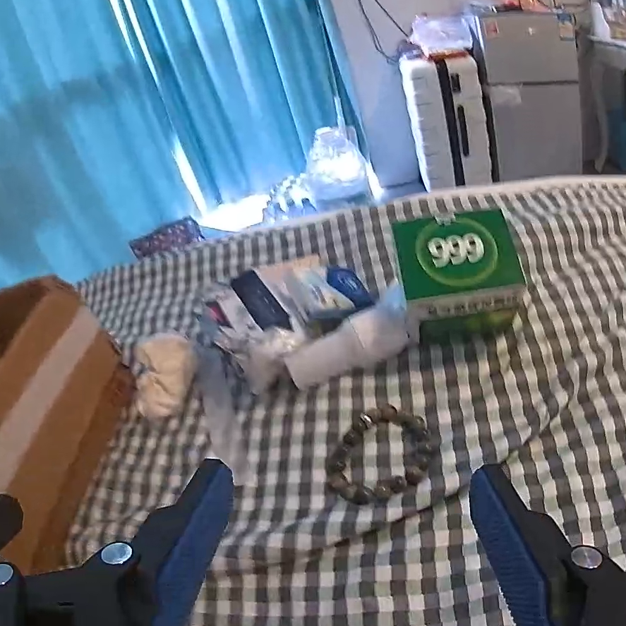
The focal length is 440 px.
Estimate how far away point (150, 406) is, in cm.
35.9
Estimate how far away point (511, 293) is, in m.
0.291
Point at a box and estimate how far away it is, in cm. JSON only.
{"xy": [460, 267], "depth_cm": 29.5}
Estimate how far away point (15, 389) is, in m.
0.259
